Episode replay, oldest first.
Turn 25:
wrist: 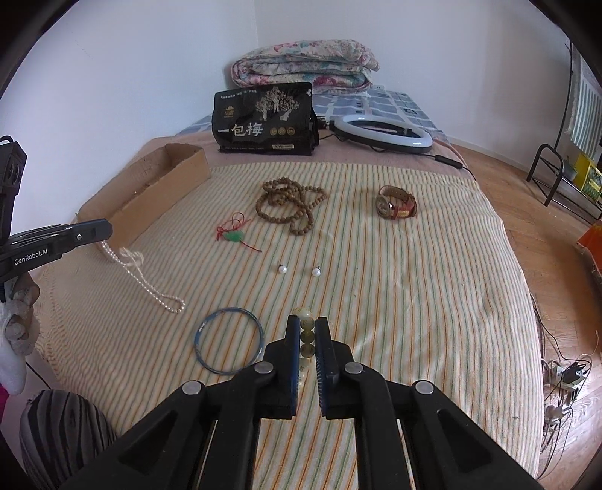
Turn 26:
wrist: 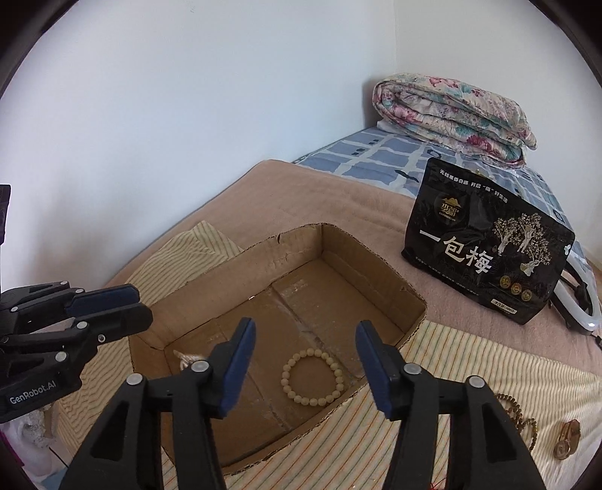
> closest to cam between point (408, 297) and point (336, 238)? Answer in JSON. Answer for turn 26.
{"answer": "point (408, 297)"}
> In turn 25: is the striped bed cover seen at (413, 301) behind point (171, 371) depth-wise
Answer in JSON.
{"answer": true}
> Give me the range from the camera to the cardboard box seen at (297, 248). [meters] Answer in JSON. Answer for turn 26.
{"answer_m": 0.287}
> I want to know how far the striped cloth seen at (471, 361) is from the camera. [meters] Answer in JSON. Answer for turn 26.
{"answer_m": 0.196}
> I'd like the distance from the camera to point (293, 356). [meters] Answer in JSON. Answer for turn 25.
{"answer_m": 0.081}
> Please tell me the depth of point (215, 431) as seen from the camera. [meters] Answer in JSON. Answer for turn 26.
{"answer_m": 0.166}
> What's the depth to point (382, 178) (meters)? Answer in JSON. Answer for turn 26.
{"answer_m": 0.514}
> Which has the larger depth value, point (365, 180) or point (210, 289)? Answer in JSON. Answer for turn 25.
{"answer": "point (365, 180)"}
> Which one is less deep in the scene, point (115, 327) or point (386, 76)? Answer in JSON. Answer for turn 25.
{"answer": "point (115, 327)"}
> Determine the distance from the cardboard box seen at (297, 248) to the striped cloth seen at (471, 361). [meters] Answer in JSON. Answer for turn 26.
{"answer_m": 0.256}
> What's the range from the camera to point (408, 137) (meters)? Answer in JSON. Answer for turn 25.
{"answer_m": 0.415}
